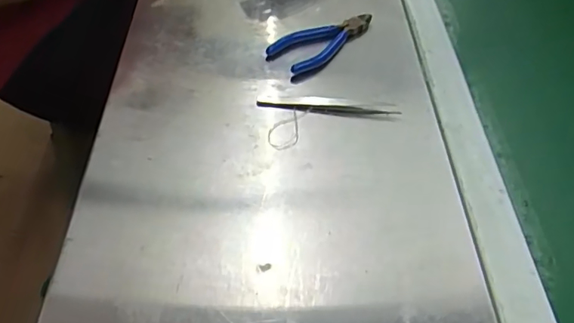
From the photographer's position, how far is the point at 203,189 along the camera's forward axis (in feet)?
1.307

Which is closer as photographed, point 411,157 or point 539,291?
point 539,291

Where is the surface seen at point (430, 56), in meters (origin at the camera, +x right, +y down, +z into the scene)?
(0.146, -0.108, 0.521)

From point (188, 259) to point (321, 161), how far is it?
0.446 feet

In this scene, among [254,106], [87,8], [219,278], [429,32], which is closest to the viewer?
[219,278]

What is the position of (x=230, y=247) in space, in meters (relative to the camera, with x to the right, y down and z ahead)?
(-0.041, 0.062, 0.369)

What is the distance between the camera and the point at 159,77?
18.69 inches

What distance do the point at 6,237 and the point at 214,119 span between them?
1038 millimetres

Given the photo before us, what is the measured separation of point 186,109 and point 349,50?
0.599ft

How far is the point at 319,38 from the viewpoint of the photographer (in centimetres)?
52.5

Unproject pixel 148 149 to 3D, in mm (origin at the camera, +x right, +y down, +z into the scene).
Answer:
(-115, -10, 423)

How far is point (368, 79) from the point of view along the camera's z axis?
493mm

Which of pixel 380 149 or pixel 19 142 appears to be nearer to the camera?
pixel 380 149

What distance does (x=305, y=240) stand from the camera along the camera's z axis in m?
0.377

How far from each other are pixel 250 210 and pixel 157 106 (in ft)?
0.455

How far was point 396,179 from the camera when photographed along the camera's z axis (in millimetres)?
417

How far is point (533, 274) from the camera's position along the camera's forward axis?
0.366m

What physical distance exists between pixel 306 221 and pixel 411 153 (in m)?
0.116

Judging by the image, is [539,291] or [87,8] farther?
[87,8]

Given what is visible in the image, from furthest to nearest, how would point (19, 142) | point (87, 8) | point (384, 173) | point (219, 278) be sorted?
point (19, 142), point (87, 8), point (384, 173), point (219, 278)

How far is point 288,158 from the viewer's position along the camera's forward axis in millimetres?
426

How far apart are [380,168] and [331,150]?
44 millimetres

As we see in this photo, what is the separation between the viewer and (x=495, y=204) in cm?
40.1
